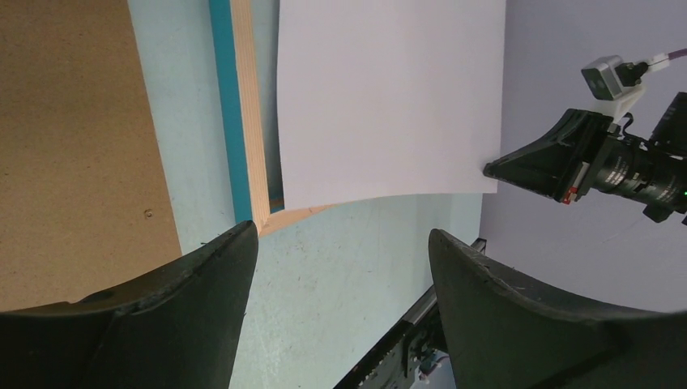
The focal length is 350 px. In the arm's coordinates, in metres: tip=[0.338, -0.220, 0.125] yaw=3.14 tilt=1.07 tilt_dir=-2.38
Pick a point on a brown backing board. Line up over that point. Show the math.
Brown backing board: at (82, 176)
Where the gripper would land: (194, 200)
Gap right in the image ≈ -0.057 m
Gap up in the image ≈ 0.024 m
Image right, in the arm's axes = (cos(yaw), sin(yaw)) = (cos(3.14), sin(3.14)) = (-1.000, 0.002)
Image up, in the arm's axes = (-sin(yaw), cos(yaw)) = (-0.002, -1.000)
Move = gap right × image right + gap up × image up = -0.057 × (-1.000, 0.002) + 0.024 × (-0.002, -1.000) = (0.057, -0.024) m
Goal = tip + move = (0.338, -0.220) + (0.057, -0.024) = (0.395, -0.244) m
Distance to move = √(0.057² + (-0.024)²) = 0.062 m
Lined up to begin with (within 0.02 m)? 0.062 ≥ 0.02, so no
